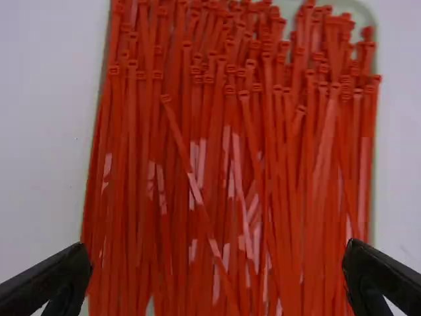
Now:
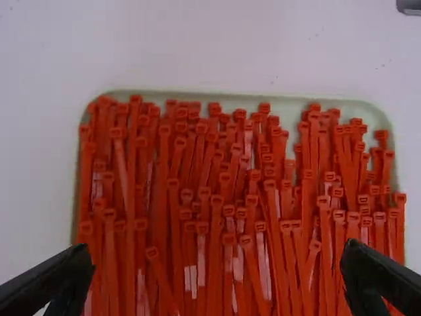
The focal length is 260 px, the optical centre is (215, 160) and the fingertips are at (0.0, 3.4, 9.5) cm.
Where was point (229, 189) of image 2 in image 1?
[232, 54]
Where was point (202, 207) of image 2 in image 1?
[210, 65]
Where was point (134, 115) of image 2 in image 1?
out of view
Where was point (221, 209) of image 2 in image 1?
[225, 67]
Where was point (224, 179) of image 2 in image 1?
[229, 45]
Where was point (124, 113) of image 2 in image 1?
out of view
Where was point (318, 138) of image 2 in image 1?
[311, 25]
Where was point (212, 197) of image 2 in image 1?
[218, 57]
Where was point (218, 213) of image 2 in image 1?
[222, 70]
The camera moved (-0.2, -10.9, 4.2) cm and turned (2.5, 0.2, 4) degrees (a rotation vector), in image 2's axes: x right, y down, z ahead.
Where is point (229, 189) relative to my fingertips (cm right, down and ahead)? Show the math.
Same point in image 1: (232, 54)
Lens distortion: small
With the camera's turn undone = (232, 54) rotated by (-2.5, -0.2, -4) degrees = (224, 66)
Parallax in y = 66 - 189 = -123 px
Pixels from centre = 66 - 160 = -94 px
Depth = (focal length · move down - pixels from centre · move ahead) / parallax = (260 · (-10.9) - (-94) · 4.2) / (-123) = (-2834 - (-394.8)) / (-123) = -2439.2 / (-123) = 19.8 cm
Right of the camera = (x - centre x) · depth / focal length = (229 - 215) · 19.8 / 260 = 1.1 cm
Down from the camera = (y - centre y) · depth / focal length = (189 - 160) · 19.8 / 260 = 2.2 cm
From the fingertips = (right, down, depth) - fingertips = (1.1, 2.2, 19.8) - (0.0, 3.4, 9.5) = (1.1, -1.2, 10.3) cm
Between the fingers? no
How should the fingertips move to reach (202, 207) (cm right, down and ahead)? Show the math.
Same point in image 1: (210, 65)
Lens distortion: small
With the camera's turn undone = (210, 65) rotated by (-2.5, -0.2, -4) degrees = (203, 78)
Parallax in y = 78 - 207 = -129 px
Pixels from centre = 78 - 160 = -82 px
Depth = (focal length · move down - pixels from centre · move ahead) / parallax = (260 · (-10.9) - (-82) · 4.2) / (-129) = (-2834 - (-344.4)) / (-129) = -2489.6 / (-129) = 19.3 cm
Right of the camera = (x - centre x) · depth / focal length = (202 - 215) · 19.3 / 260 = -1.0 cm
Down from the camera = (y - centre y) · depth / focal length = (207 - 160) · 19.3 / 260 = 3.5 cm
From the fingertips = (right, down, depth) - fingertips = (-1.0, 3.5, 19.3) - (0.0, 3.4, 9.5) = (-1.0, 0.1, 9.8) cm
Between the fingers? no
